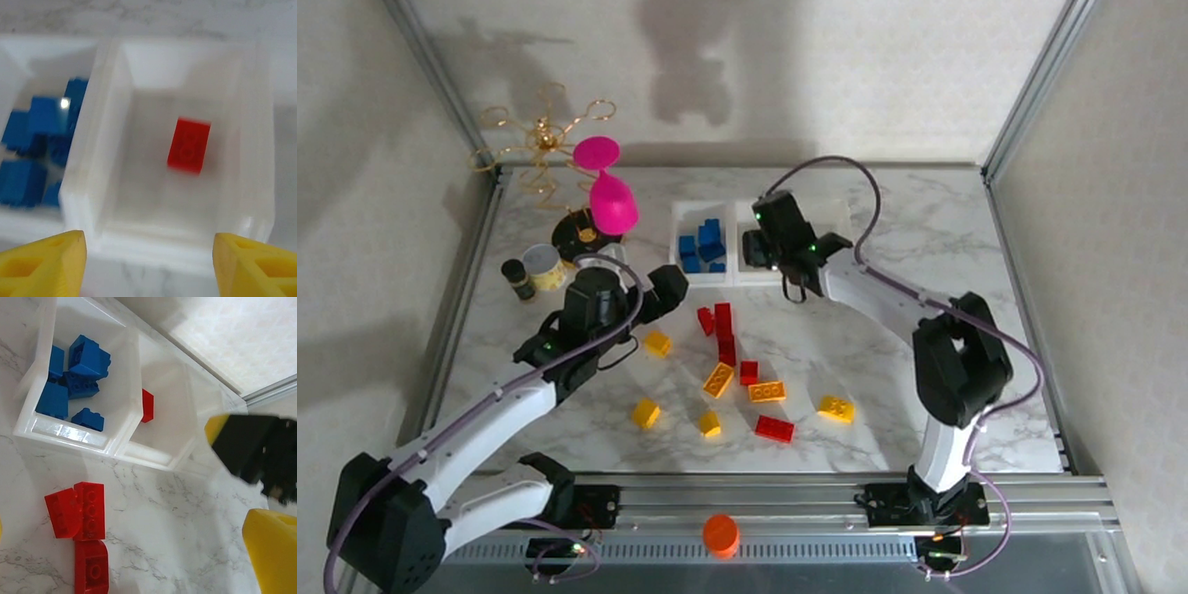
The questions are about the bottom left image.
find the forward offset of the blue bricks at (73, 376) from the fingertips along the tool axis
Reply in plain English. 9.7 inches along the approach axis.
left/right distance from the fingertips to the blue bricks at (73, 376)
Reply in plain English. Approximately 2.5 inches to the left.
